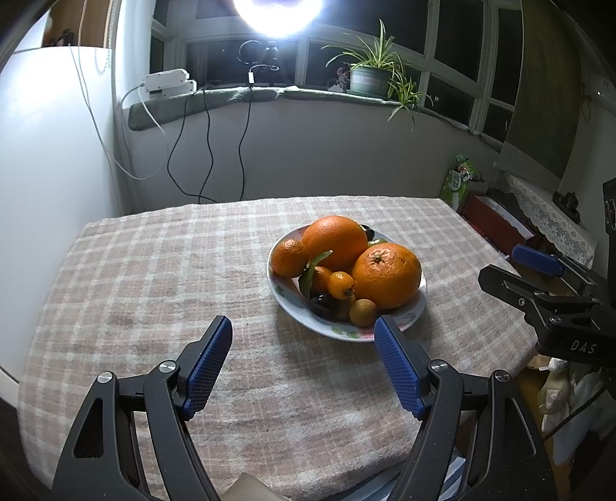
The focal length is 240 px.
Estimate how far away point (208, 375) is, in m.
0.080
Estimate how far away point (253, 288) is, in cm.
26.2
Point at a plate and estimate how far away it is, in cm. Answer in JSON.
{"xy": [285, 289], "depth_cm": 23.0}
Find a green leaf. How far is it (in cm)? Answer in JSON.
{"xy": [304, 280], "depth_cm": 22.5}
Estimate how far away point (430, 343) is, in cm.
21.5
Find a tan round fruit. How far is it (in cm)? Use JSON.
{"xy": [362, 313], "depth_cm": 20.2}
